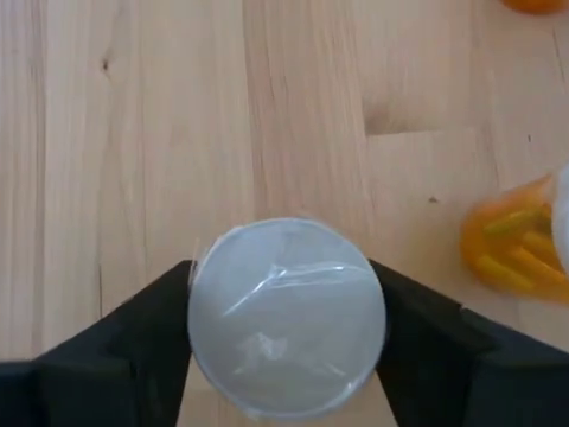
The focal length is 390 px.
> how much further is the spot at pixel [123, 140] than the white cap at [286, 319] from the cam
I need it in inches.
3.1 inches
> how much further is the spot at pixel [19, 313] than the spot at pixel [165, 396] from the cam
I need it in inches.
3.3 inches
> how much further is the spot at pixel [66, 44] than the spot at pixel [439, 312] from the cam
I need it in inches.
3.7 inches
> Between the spot at pixel [483, 339] and the spot at pixel [34, 354], which is further from where the shot was taken?
the spot at pixel [34, 354]
